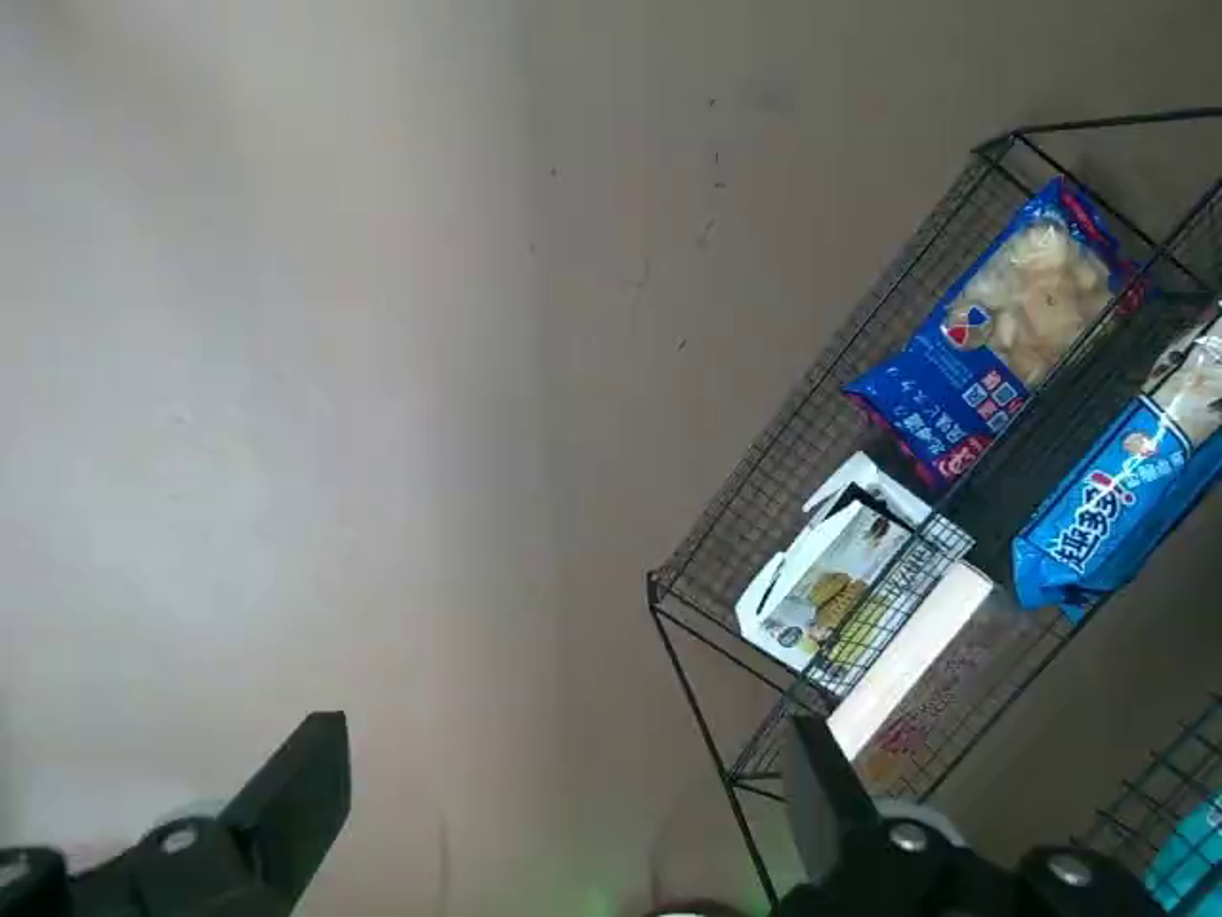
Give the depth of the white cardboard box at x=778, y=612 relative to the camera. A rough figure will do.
approx. 53 cm
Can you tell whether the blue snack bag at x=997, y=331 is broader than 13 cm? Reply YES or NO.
NO
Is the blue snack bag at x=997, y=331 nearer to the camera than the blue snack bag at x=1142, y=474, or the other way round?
the blue snack bag at x=1142, y=474
